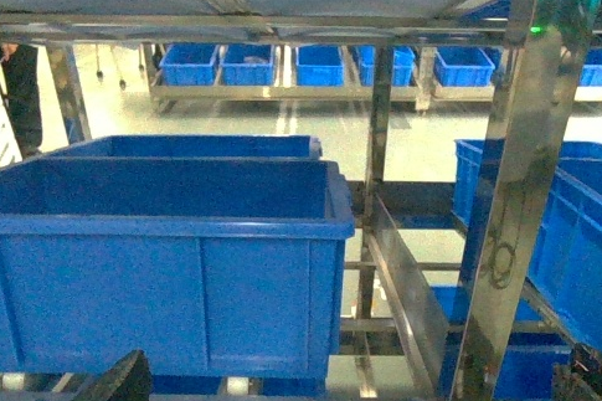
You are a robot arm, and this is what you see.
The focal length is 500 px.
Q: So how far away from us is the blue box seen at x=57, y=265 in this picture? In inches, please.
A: 18.3
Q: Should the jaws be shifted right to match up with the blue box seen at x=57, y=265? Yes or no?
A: No.
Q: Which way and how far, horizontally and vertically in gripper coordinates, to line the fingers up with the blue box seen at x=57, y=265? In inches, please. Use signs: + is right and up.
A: [-9.7, -7.2]
